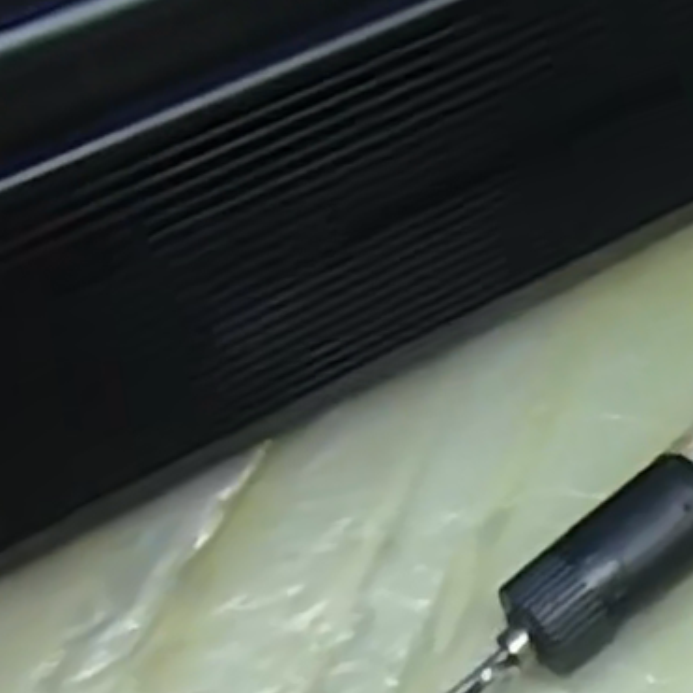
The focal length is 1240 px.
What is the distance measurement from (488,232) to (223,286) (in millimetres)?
90

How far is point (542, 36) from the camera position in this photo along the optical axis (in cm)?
35.7

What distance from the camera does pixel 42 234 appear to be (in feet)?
1.075

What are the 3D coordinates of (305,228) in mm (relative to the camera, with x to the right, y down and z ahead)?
(-12, -34, 361)

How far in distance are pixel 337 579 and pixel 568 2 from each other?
0.201 m

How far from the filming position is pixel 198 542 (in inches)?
17.28

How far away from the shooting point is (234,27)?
0.318 meters

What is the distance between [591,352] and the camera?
45.3cm

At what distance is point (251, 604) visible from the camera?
42.0 centimetres

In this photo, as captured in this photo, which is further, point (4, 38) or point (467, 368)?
point (467, 368)

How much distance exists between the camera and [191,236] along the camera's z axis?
350 millimetres

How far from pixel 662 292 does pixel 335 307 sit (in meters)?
0.144

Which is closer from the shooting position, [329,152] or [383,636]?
[329,152]

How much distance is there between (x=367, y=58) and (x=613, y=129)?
0.100m

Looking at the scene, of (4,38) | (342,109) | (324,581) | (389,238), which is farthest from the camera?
(324,581)

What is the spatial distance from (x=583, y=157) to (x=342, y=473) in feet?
0.458

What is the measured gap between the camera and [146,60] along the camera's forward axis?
0.315 meters

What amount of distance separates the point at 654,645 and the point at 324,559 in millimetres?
115

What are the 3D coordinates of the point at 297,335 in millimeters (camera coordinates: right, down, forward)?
(-15, -4, 387)

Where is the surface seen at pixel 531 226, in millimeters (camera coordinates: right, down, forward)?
(61, -40, 409)

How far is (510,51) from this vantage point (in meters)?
0.356

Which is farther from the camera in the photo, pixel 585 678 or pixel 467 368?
pixel 467 368

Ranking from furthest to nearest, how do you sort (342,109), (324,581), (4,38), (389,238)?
(324,581)
(389,238)
(342,109)
(4,38)
